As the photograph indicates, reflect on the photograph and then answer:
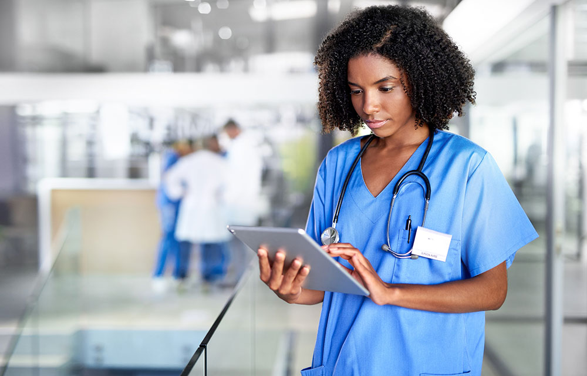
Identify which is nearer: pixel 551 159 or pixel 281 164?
pixel 551 159

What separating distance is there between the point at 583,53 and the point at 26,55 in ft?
17.1

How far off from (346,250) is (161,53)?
16.2ft

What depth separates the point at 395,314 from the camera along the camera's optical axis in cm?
96

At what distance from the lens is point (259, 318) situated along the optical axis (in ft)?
8.25

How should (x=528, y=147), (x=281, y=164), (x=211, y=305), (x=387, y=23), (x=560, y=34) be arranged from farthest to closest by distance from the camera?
(x=281, y=164) > (x=211, y=305) > (x=528, y=147) > (x=560, y=34) > (x=387, y=23)

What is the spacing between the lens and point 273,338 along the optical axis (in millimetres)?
3047

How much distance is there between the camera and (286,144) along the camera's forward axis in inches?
210

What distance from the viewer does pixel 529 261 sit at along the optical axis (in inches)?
105

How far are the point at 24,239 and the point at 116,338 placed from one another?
2.07m

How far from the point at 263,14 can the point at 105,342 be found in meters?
3.50

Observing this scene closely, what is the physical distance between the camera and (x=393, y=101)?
3.16ft

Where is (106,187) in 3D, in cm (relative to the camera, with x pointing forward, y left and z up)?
(528, 193, 0)

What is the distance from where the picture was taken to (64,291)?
3.80m

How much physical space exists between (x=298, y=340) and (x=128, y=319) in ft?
4.87

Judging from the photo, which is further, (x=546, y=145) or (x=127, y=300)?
(x=127, y=300)

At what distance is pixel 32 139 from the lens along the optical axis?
18.1ft

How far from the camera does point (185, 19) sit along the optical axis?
5426 mm

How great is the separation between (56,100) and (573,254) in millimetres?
4740

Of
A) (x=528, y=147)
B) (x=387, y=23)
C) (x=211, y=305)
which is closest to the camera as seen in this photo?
(x=387, y=23)

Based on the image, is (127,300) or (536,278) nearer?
(536,278)

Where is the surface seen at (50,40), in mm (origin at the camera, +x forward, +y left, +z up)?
(5438, 2584, 1568)

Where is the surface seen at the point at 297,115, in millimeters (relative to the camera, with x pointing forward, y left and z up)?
(5262, -39, 745)
